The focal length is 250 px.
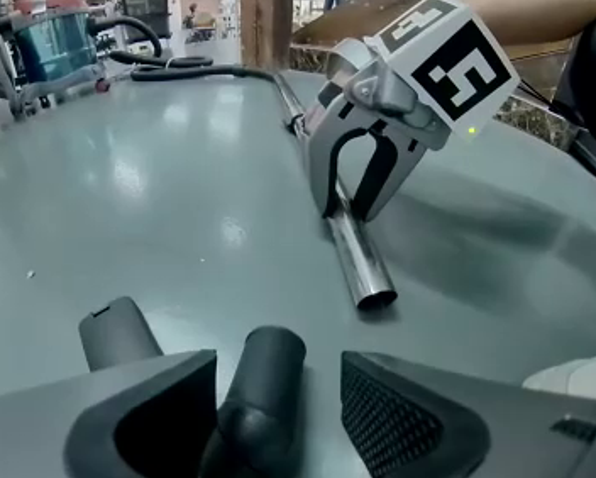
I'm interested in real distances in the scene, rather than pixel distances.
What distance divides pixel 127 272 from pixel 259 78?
897 mm

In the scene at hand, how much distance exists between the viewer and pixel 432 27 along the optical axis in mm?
114

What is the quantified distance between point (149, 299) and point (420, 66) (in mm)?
255

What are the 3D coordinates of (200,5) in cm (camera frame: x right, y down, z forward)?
(-187.8, -469.1, 377.5)

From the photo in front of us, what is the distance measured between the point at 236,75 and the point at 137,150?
697mm

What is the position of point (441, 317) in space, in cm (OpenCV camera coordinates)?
(12.0, 6.6, 19.6)

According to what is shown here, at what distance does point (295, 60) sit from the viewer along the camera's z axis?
1.00 m

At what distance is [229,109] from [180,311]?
1.729ft

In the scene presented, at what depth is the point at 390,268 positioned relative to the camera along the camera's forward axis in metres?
0.23

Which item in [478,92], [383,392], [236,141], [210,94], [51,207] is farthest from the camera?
[210,94]

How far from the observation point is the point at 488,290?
0.22 m

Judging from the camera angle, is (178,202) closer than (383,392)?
No

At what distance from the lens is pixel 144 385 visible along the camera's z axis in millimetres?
56

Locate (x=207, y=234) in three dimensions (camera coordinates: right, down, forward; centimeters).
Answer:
(-9.0, -0.4, 24.4)

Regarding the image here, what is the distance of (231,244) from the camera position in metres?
0.24

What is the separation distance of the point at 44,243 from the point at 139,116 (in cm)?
45.0

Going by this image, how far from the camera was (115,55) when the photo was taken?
0.88 meters

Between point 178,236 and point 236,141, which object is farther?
point 236,141

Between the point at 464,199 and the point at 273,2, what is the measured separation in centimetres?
99.7

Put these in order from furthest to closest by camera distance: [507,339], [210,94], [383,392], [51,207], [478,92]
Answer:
[210,94], [51,207], [507,339], [478,92], [383,392]

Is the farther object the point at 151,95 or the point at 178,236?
the point at 151,95

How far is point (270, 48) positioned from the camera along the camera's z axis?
0.89 m

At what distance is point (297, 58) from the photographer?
0.99 m
